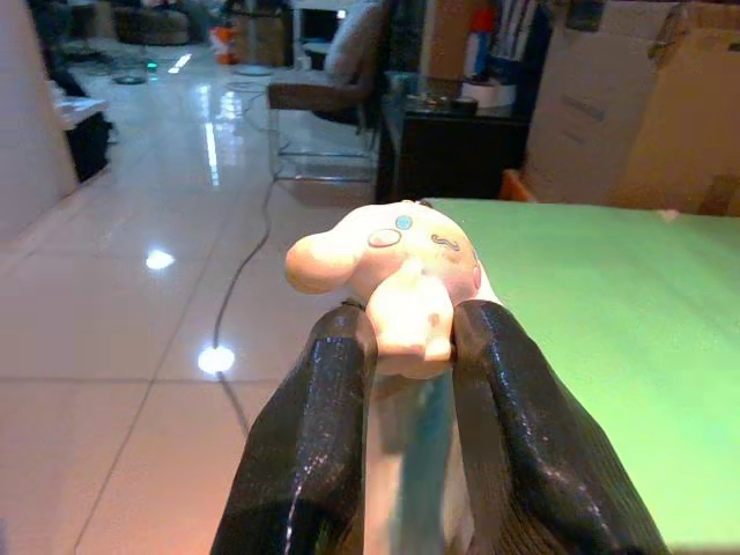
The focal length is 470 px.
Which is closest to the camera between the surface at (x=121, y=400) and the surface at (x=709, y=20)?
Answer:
The surface at (x=709, y=20).
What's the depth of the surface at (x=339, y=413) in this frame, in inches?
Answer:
2.5 inches.
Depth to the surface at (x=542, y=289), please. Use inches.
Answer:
17.7 inches.
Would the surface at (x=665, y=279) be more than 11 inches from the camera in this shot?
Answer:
Yes.
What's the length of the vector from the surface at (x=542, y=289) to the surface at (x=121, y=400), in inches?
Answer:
34.1 inches.
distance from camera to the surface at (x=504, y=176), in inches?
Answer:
40.7 inches.
